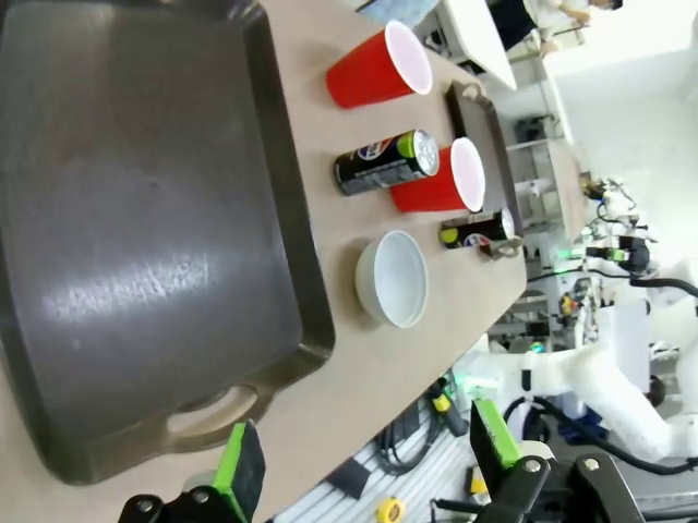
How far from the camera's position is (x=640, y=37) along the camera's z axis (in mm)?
2933

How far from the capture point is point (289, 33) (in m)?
0.429

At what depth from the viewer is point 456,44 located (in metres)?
1.195

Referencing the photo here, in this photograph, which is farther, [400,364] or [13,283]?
[400,364]

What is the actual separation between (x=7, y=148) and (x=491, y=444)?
0.320 metres

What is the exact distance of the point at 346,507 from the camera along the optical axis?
0.649 m

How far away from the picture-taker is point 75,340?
23.3 cm

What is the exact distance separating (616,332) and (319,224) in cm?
285.7

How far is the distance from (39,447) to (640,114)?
17.649ft

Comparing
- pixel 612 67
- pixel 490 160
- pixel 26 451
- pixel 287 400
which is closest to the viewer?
pixel 26 451

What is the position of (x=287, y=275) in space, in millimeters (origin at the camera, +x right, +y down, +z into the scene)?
(-53, 5, 398)

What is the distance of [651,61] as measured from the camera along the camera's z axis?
9.909 feet

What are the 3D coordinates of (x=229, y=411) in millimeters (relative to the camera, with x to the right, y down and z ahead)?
(-99, 126, 329)

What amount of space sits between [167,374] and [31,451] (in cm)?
12.9

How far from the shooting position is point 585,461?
8.2 cm

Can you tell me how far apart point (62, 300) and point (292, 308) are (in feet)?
0.738

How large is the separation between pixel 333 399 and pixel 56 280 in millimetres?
311

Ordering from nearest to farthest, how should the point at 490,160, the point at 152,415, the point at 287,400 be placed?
the point at 152,415, the point at 287,400, the point at 490,160

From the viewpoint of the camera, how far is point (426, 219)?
0.637m

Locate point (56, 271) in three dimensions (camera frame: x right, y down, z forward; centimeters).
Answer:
(-19.7, 0.1, 22.5)

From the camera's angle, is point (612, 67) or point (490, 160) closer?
point (490, 160)

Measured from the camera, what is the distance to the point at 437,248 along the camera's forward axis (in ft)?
2.177

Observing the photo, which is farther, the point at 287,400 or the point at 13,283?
the point at 287,400
